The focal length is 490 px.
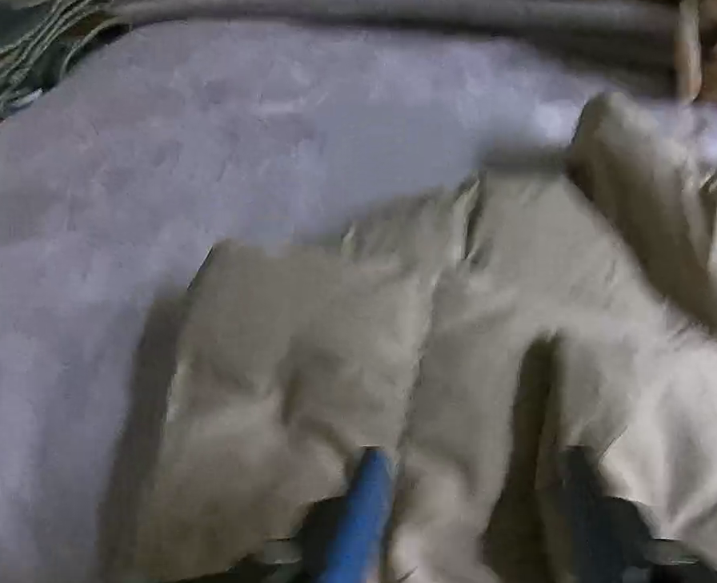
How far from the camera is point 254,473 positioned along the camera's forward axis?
0.157 m

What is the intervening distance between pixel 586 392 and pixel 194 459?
14.3 cm

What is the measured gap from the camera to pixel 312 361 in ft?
0.577

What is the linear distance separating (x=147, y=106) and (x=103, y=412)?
0.236 m

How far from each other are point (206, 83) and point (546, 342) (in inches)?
12.53

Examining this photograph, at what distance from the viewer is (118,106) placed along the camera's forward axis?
13.37 inches

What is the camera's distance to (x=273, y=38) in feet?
1.298

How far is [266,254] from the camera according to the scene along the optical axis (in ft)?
0.657

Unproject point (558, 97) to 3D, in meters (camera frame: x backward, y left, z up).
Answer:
(-0.351, -0.152, 0.159)

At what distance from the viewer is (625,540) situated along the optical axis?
68 millimetres

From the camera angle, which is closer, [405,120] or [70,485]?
[70,485]

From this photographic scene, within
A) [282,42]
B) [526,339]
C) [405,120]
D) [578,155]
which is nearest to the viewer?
[526,339]

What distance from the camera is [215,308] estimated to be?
192 mm

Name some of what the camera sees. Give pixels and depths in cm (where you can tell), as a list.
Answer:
- bed (29,282)
- padded beige jacket (630,394): 16.3 cm

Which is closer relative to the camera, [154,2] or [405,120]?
[405,120]

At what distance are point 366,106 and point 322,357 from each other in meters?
0.213

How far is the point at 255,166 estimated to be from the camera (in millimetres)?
288

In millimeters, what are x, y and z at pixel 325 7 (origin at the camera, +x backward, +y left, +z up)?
(-407, 44, 261)
